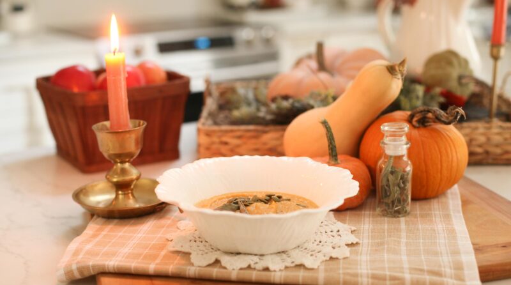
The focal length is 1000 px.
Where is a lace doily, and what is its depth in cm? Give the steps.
Pixel: (299, 255)
Edge pixels: (170, 250), (358, 241)
Apparent span = √((358 - 170)² + (250 - 241)²) = 188 px
True span ≈ 17.9 cm
Distance from the camera = focal length × true span / apparent span = 1000 × 17.9 / 188 = 95.2 cm
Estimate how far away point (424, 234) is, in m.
0.991
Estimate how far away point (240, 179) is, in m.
1.028
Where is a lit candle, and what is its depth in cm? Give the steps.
Pixel: (116, 82)
Edge pixels: (112, 15), (120, 130)
Apparent span = √((120 - 112)² + (130 - 15)²) = 115 px
True span ≈ 12.1 cm
Distance from the camera = focal length × true span / apparent span = 1000 × 12.1 / 115 = 105.2 cm
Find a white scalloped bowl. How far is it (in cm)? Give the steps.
Pixel: (255, 179)
Edge pixels: (160, 198), (357, 192)
Apparent span = √((357 - 160)² + (198 - 192)²) = 197 px
True span ≈ 19.4 cm
Distance from the camera = focal length × true span / apparent span = 1000 × 19.4 / 197 = 98.5 cm
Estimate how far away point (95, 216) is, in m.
1.056
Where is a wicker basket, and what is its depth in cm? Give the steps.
Pixel: (95, 110)
Edge pixels: (49, 124), (183, 115)
Apparent span = √((183 - 49)² + (124 - 115)²) = 134 px
True span ≈ 16.9 cm
Distance from the camera = focal length × true span / apparent span = 1000 × 16.9 / 134 = 126.1 cm
